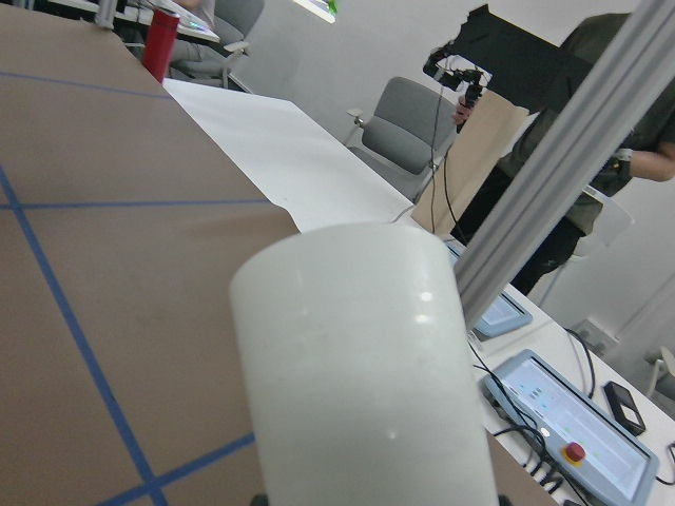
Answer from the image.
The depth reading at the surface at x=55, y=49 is 1029 mm.
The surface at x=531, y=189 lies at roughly 537 mm from the camera.
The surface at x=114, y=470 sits 397 mm from the camera.
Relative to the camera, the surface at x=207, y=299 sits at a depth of 606 mm.
